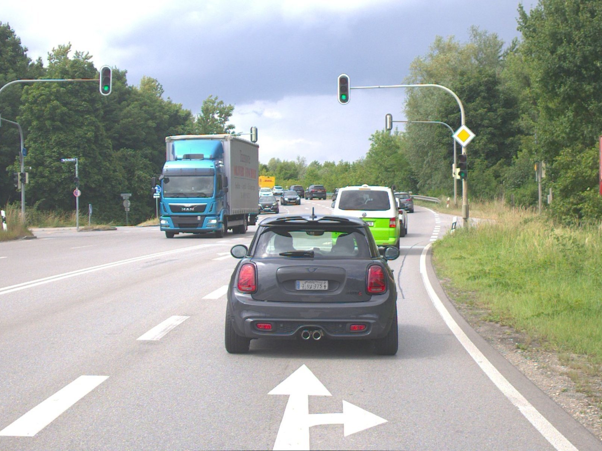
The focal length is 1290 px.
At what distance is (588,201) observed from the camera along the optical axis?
41.6m

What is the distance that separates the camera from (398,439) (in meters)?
8.46

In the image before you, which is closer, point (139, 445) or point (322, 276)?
point (139, 445)

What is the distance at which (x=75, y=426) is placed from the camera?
875 cm

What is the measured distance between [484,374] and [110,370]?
341 cm

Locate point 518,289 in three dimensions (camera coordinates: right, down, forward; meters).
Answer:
(3.48, 1.02, 20.63)

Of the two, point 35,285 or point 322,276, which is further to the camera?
point 35,285

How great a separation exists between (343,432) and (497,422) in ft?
4.14

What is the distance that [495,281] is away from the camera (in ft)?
76.6

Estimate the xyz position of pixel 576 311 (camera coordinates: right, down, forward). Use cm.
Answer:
(348, 108, 1629)

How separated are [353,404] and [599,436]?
6.57ft

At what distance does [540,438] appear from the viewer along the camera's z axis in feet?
28.0

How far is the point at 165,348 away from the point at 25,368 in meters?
2.04

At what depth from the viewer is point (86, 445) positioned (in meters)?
8.14

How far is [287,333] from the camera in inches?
477

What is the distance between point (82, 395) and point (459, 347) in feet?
16.6

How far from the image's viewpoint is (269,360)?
12.5 meters

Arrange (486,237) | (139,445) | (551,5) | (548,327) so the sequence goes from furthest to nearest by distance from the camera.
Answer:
(551,5), (486,237), (548,327), (139,445)

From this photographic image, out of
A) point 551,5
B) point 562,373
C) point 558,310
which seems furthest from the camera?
point 551,5

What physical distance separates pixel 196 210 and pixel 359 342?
37.9 m

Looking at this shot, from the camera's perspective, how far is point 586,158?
41289 mm

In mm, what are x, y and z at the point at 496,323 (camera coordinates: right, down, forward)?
(2556, 1265, 16856)

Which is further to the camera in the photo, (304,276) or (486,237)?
(486,237)
